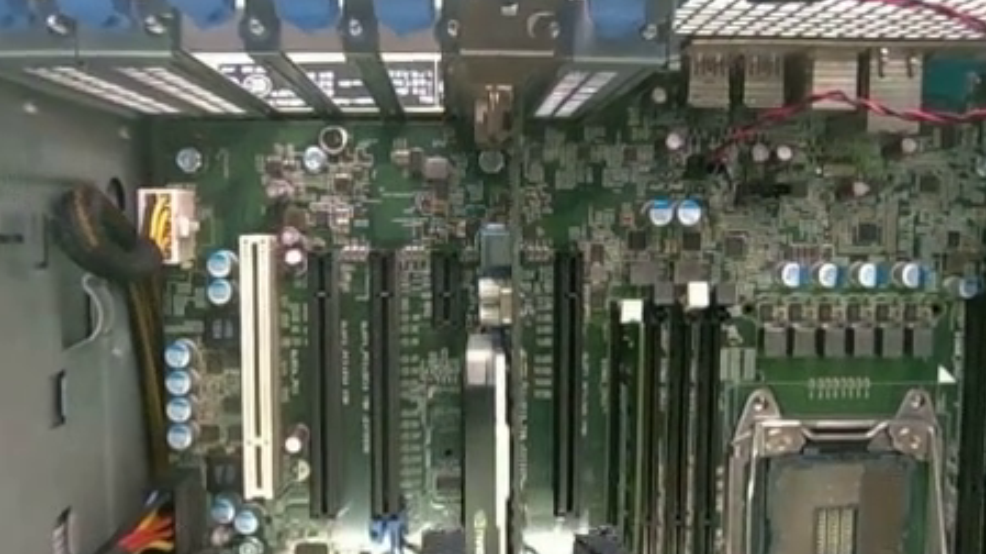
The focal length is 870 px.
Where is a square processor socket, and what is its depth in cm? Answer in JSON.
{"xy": [837, 541], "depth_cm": 30.1}
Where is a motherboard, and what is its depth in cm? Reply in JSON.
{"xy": [681, 324], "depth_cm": 29.2}
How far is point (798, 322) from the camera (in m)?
0.296
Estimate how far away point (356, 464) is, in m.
0.294
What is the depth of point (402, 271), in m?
0.291
